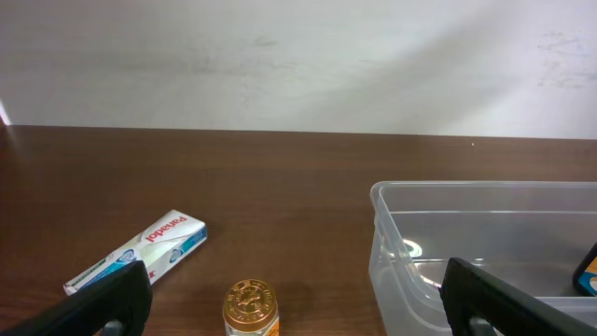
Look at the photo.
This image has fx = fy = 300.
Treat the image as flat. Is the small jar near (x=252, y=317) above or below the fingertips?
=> Below.
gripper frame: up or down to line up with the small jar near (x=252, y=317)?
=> Down.
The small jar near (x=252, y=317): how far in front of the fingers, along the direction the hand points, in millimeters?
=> Approximately 75 millimeters.
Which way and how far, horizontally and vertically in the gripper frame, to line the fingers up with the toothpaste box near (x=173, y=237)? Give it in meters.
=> 0.131 meters left / 0.129 meters down.
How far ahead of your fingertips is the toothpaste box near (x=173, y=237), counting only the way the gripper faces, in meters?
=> Approximately 0.177 meters.
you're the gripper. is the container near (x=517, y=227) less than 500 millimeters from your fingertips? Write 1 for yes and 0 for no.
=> 1
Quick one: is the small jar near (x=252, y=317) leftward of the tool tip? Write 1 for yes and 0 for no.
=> 1
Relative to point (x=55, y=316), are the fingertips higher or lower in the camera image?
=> Higher.
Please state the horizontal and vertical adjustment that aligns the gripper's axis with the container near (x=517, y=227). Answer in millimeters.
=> 227 millimeters right / 121 millimeters down.
